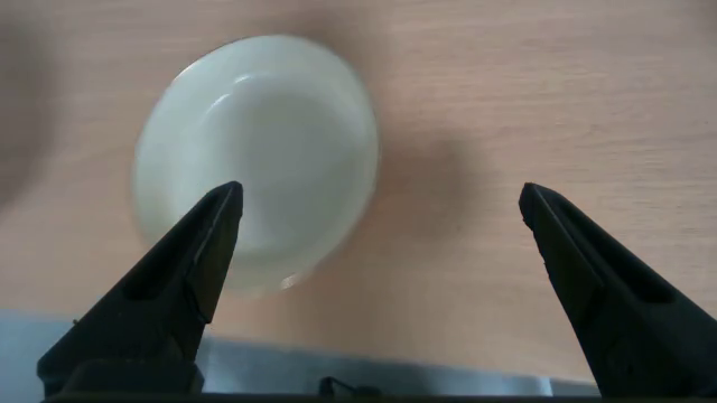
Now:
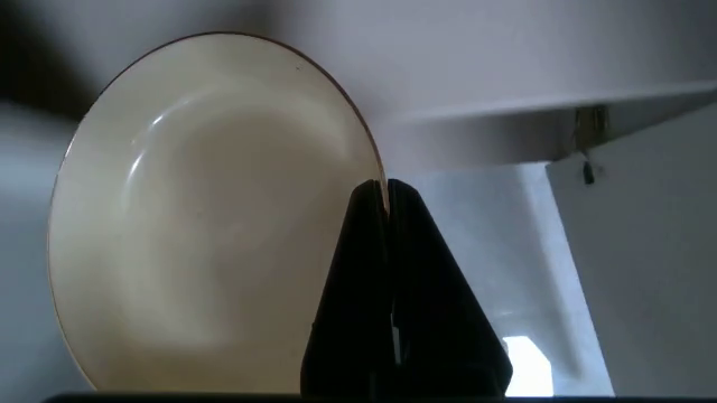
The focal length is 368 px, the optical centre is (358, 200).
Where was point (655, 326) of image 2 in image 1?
out of view
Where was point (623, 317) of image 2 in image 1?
out of view
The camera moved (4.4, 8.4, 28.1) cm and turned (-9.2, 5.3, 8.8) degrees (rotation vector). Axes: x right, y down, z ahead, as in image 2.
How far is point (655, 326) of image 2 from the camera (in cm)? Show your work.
Same point in image 1: out of view, so can't triangulate
Estimated depth ≈ 34.3 cm
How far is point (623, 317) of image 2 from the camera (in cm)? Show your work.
Same point in image 1: out of view, so can't triangulate
Estimated depth ≈ 39.7 cm
